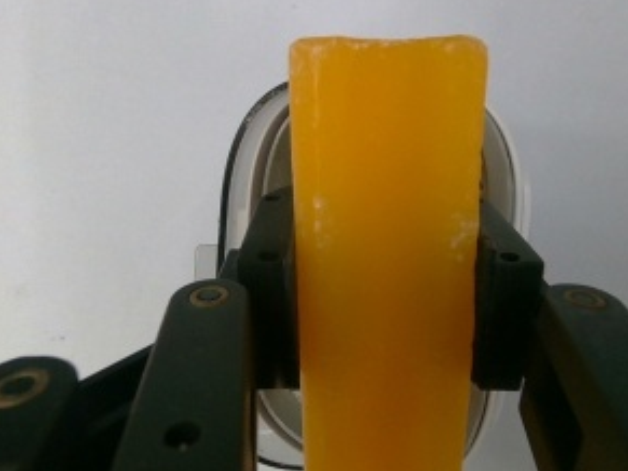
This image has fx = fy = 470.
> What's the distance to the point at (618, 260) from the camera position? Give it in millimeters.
167 mm
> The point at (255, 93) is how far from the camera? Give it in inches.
7.8 in
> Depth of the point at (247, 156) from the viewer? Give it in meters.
0.127 m
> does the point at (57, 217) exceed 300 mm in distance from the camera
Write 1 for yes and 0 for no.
0
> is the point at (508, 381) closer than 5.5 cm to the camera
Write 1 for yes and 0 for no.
0
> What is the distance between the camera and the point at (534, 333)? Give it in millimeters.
79 mm
